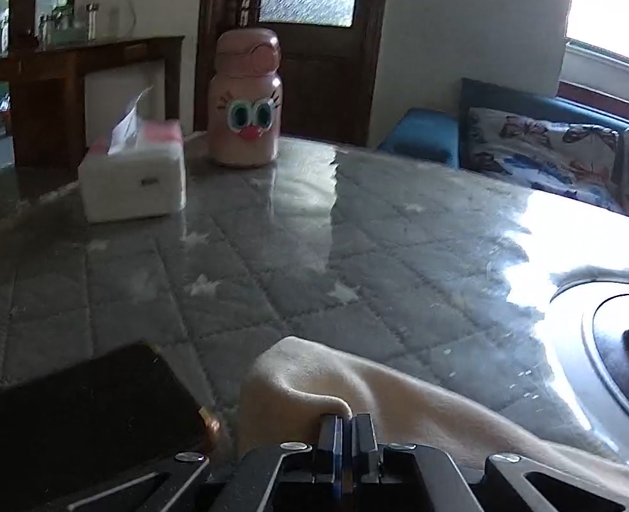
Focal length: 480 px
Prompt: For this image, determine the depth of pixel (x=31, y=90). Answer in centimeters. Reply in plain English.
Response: Relative to the camera, pixel (x=31, y=90) sits at a depth of 227.8 centimeters.

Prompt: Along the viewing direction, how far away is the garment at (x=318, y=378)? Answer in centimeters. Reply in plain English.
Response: Seen from the camera, the garment at (x=318, y=378) lies at a depth of 16.9 centimeters.

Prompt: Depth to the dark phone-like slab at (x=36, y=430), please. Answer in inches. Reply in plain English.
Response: The camera is separated from the dark phone-like slab at (x=36, y=430) by 6.7 inches.

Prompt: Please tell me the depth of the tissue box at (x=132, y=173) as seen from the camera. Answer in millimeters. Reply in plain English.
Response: The tissue box at (x=132, y=173) appears at a camera distance of 366 millimeters.

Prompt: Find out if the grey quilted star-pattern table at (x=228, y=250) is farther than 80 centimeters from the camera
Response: no

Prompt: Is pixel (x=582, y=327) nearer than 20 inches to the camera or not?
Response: yes

